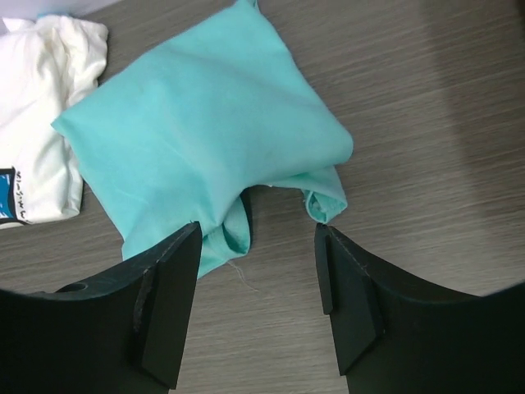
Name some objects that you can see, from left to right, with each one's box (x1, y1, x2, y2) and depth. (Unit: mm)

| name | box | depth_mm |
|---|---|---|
| white folded cloth | [0, 15, 107, 228] | 318 |
| turquoise cloth | [53, 0, 353, 277] | 241 |

